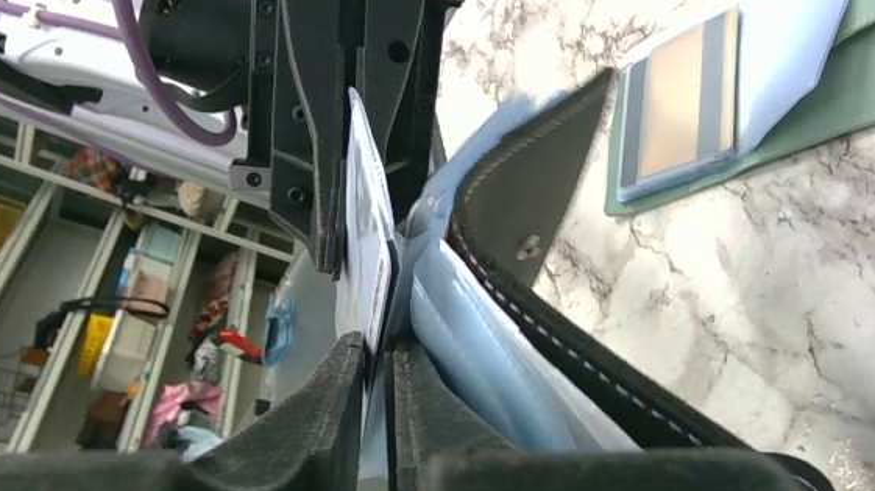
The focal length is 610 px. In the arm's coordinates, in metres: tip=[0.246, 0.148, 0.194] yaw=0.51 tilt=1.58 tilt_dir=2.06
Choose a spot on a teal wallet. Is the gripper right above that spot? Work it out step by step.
Teal wallet: pixel (855, 97)
Spot straight below the gripper: (835, 488)
Gap right in the image: about 0.082 m
Gap up in the image: about 0.134 m
Image right, in the arm's axes = (cos(yaw), sin(yaw)) = (cos(0.51), sin(0.51)) = (0.873, 0.488)
Image up, in the arm's axes = (-sin(yaw), cos(yaw)) = (-0.488, 0.873)
Move = gap right * image right + gap up * image up = 0.082 * (0.873, 0.488) + 0.134 * (-0.488, 0.873) = (0.006, 0.157) m
Goal = tip + move = (0.246, 0.148) + (0.006, 0.157) = (0.252, 0.305) m
Length of the move = sqrt(0.006^2 + 0.157^2) = 0.157 m
Lined up (within 0.02 m)? 0.157 >= 0.02, so no
